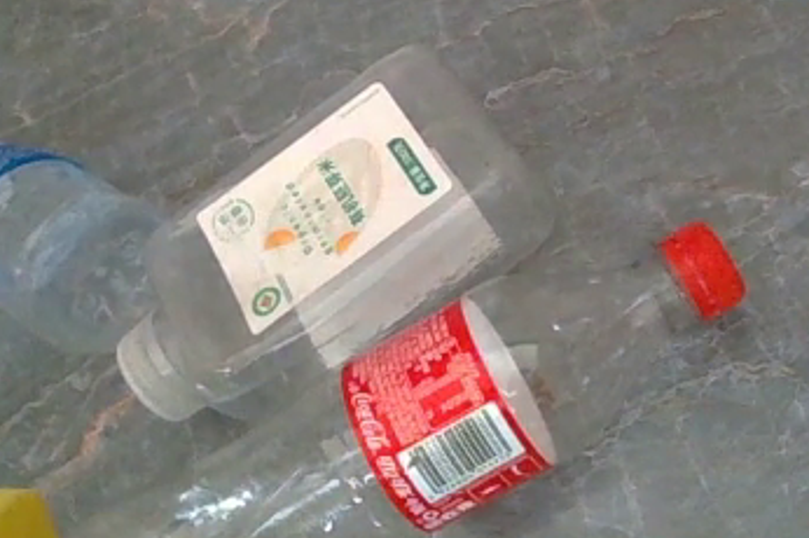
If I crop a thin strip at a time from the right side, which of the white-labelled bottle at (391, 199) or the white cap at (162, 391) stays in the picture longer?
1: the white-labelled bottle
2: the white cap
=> 2
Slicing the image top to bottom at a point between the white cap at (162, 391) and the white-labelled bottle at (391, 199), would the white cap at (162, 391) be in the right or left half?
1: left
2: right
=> 1
